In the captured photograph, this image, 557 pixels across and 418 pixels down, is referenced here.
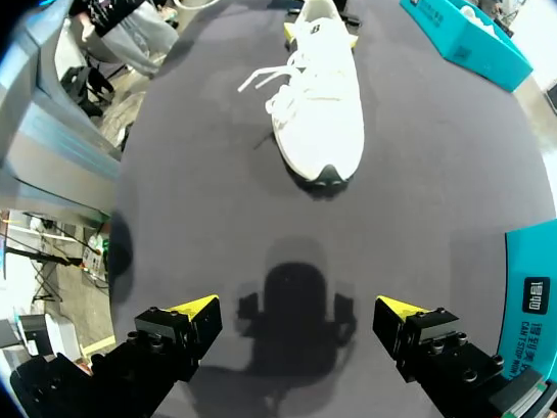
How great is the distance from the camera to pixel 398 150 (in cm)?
24.9

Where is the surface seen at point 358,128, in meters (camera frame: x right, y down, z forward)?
(0.082, -0.086, 0.203)

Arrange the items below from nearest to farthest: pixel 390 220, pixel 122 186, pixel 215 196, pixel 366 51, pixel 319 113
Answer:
1. pixel 319 113
2. pixel 390 220
3. pixel 215 196
4. pixel 122 186
5. pixel 366 51

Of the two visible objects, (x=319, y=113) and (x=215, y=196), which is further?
(x=215, y=196)

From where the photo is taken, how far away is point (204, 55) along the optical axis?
1.101 ft

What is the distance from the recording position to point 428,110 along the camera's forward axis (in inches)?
10.28

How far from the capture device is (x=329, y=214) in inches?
9.40

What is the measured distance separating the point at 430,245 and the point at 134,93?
7.326 ft

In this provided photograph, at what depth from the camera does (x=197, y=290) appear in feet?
0.761

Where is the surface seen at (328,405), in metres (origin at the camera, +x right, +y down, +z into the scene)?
(0.056, 0.247, 0.181)

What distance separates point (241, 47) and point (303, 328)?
0.475 meters

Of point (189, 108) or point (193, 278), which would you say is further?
point (189, 108)

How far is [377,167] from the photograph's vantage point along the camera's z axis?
0.809ft

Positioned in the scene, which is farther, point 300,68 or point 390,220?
point 390,220

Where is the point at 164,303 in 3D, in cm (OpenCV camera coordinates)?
(-15.2, 11.8, 23.2)

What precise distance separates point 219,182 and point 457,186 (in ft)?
1.083

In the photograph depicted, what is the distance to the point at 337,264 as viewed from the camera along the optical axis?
225 mm

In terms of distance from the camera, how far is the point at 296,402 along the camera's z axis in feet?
0.612

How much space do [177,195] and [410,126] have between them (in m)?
0.342

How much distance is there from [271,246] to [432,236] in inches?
7.97

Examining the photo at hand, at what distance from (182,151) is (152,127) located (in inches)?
3.83

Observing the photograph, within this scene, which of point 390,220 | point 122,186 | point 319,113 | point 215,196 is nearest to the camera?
point 319,113

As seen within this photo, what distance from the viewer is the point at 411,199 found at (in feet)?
0.762
